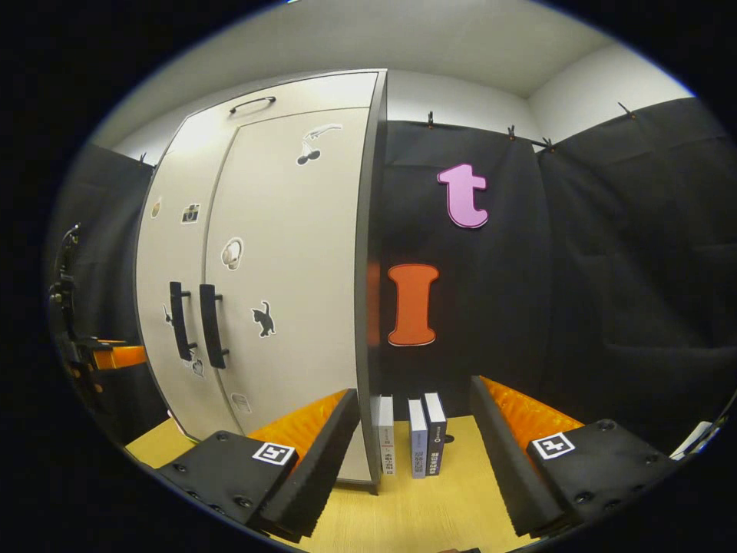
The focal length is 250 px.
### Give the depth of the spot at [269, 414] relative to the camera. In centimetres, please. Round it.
Somewhere near 35 cm.

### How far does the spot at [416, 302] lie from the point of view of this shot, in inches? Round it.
28 in or so.

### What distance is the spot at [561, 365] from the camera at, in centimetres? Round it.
I'd estimate 63 cm.

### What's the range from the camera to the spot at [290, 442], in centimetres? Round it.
I'd estimate 8 cm.

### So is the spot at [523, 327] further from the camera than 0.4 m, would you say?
yes

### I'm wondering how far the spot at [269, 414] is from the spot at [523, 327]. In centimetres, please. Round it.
Somewhere around 81 cm.

